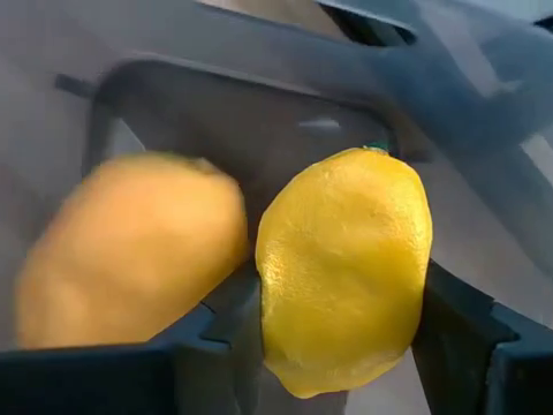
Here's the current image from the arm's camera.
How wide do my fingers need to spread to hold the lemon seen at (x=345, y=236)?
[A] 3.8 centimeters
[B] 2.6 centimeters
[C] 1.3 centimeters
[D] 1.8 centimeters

[A] 3.8 centimeters

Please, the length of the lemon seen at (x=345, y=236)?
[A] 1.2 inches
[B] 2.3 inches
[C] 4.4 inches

[B] 2.3 inches

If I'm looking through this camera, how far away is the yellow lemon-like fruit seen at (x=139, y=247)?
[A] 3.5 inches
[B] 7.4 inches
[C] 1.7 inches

[A] 3.5 inches

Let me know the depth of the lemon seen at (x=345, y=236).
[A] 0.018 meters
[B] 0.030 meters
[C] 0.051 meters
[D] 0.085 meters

[D] 0.085 meters

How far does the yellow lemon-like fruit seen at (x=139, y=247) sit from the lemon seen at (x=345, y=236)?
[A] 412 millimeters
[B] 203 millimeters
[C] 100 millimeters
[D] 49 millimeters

[D] 49 millimeters

